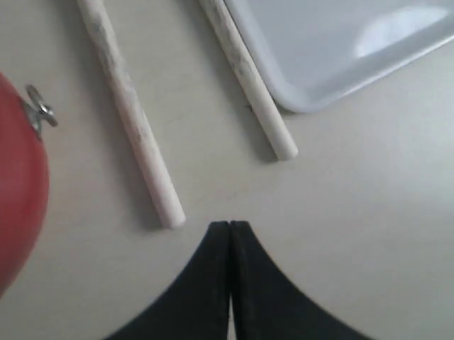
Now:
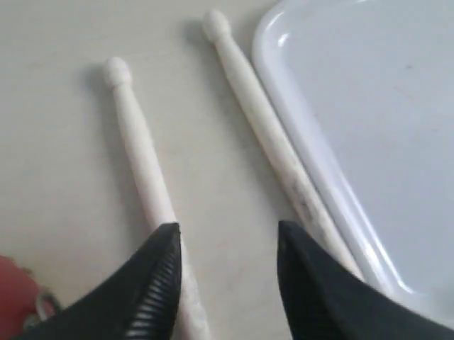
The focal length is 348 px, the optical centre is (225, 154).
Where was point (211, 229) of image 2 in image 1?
[127, 26]
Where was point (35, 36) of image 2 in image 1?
out of view
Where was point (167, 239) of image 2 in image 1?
on the gripper
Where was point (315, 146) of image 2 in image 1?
out of view
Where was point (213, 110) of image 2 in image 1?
out of view
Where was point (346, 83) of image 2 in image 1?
out of view
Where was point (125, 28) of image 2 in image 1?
out of view
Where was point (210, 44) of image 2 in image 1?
out of view
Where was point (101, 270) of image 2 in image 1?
[25, 48]
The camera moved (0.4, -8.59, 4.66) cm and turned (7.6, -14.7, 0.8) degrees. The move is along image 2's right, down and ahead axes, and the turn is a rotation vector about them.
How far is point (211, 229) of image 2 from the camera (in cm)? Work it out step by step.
Match in image 1: (127, 26)
Lens distortion: small
Without the rotation = (127, 26) rotated by (-7.6, 14.7, -0.8) degrees = (219, 81)
Parallax in y = 81 - 229 = -148 px
Pixels from centre = 81 - 154 = -73 px
Depth = (focal length · move down - pixels from centre · move ahead) / parallax = (348 · (-8.59) - (-73) · 4.66) / (-148) = (-2989.32 - (-340.18)) / (-148) = -2649.14 / (-148) = 17.9 cm
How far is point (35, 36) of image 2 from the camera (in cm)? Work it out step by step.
Match in image 1: out of view, so can't triangulate
Depth ≈ 19.2 cm
